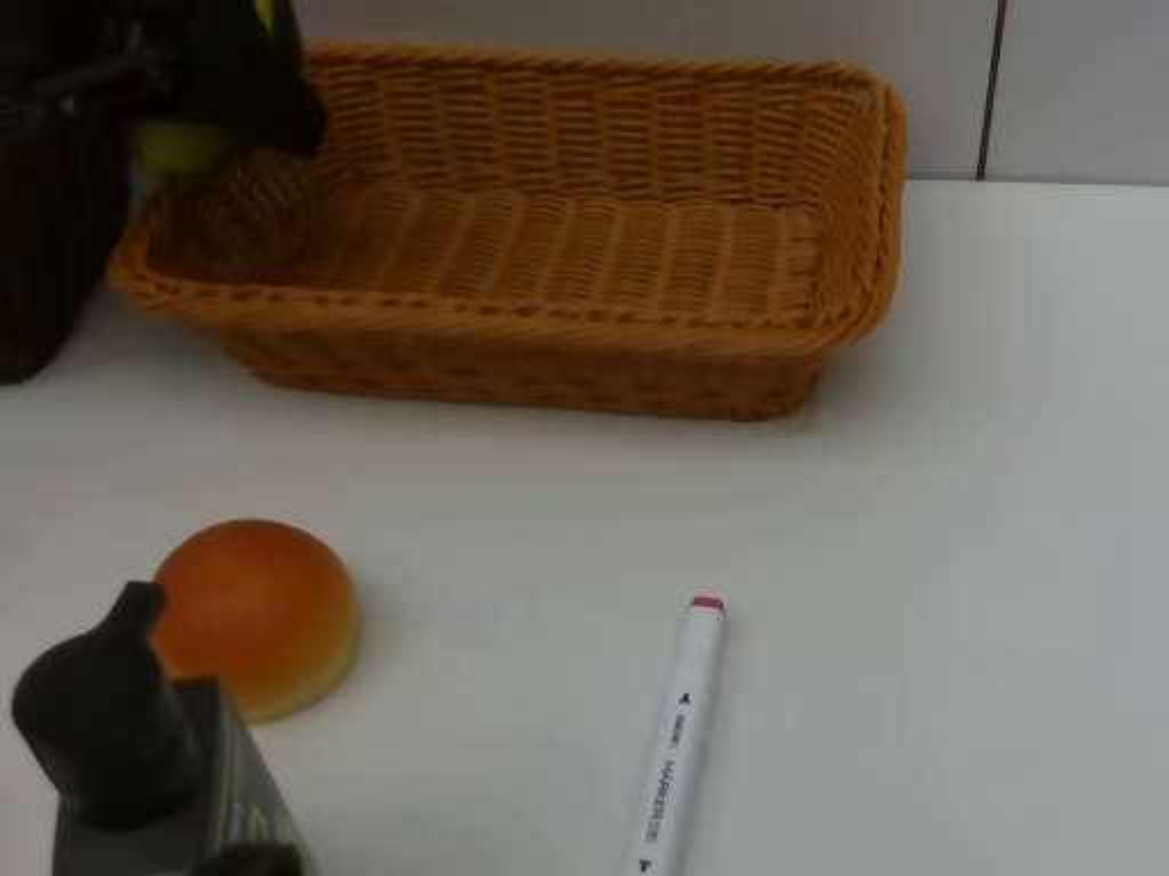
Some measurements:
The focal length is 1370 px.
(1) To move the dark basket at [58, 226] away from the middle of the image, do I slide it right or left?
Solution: left
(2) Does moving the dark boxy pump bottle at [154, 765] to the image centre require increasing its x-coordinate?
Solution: yes
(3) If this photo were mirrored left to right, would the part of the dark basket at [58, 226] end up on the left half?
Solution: no
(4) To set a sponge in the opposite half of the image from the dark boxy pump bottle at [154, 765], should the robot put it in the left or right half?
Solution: right
